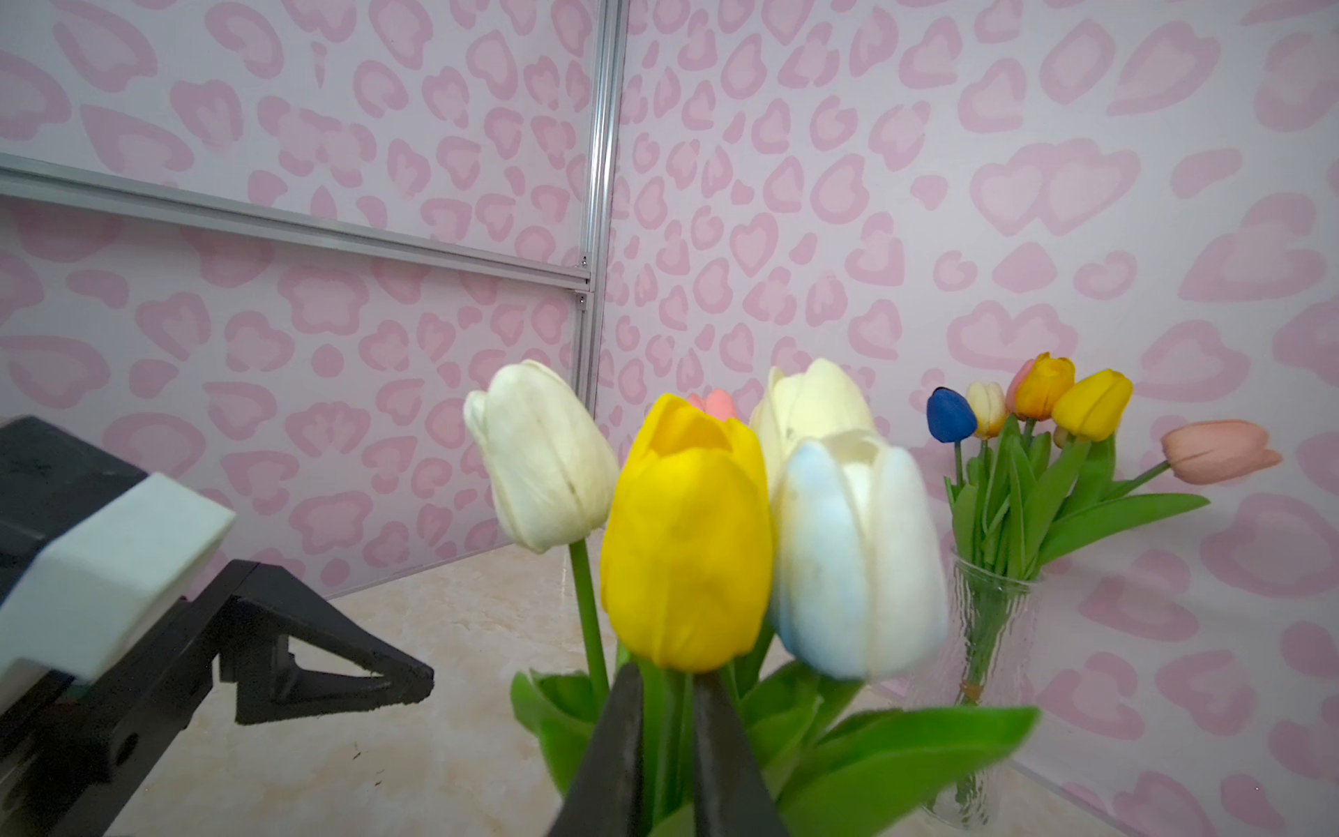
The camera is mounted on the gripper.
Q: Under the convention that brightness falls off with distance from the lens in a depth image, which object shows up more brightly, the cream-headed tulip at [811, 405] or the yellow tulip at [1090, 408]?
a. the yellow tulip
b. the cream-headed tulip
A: b. the cream-headed tulip
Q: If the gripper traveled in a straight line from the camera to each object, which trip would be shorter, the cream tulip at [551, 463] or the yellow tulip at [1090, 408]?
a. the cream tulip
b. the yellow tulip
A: a. the cream tulip
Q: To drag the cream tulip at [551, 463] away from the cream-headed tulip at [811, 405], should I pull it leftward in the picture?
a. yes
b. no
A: a. yes
